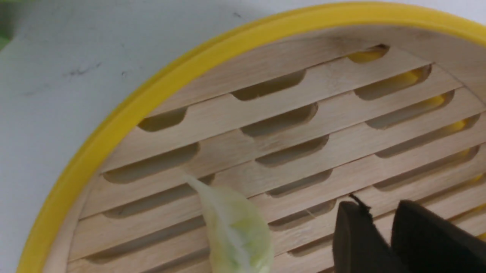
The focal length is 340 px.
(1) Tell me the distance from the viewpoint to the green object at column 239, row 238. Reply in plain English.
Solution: It's roughly 11.7 cm from the lens.
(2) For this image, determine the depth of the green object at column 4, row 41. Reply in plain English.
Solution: I'd say 14.3 cm.
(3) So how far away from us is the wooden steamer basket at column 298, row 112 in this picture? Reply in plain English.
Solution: Looks like 13.9 cm.
